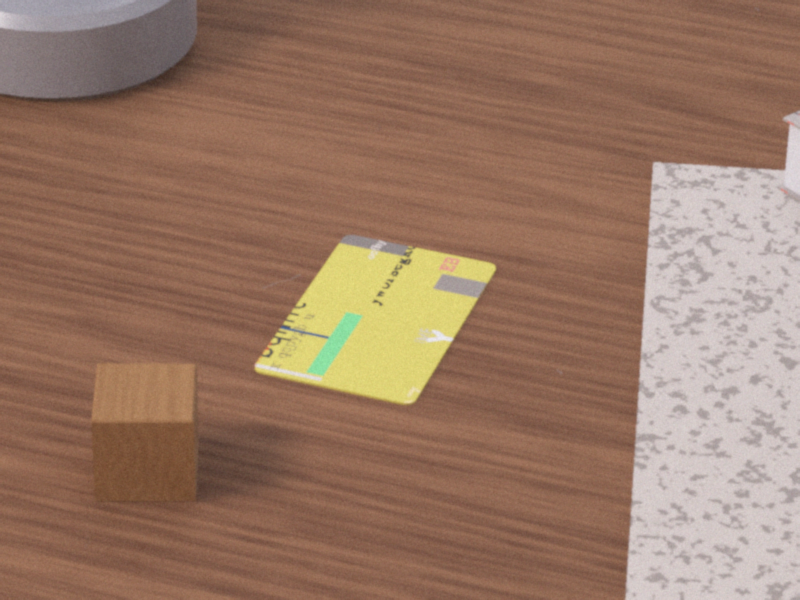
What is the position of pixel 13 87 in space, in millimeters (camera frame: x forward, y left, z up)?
(1179, 138, 76)

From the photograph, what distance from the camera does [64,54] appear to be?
117.0 centimetres

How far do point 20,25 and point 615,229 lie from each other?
22.4 centimetres

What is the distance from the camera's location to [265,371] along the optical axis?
3.429 ft

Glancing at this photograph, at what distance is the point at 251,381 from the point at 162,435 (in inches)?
2.85

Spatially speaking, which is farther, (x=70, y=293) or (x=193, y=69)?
(x=193, y=69)

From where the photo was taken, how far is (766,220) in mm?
1122

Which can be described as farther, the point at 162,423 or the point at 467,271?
the point at 467,271

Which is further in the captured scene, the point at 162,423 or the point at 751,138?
the point at 751,138

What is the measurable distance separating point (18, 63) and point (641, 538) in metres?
0.326

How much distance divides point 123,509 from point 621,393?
16.5cm

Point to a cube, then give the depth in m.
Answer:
[145, 432], 0.974 m

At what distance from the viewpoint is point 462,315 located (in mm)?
1074

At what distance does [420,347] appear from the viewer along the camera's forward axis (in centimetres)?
105.8

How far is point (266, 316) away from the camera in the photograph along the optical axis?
1.073 metres

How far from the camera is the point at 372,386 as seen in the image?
3.410ft

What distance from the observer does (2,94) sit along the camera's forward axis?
1183 millimetres

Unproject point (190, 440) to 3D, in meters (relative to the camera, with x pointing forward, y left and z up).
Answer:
(0.976, 0.062, -0.042)
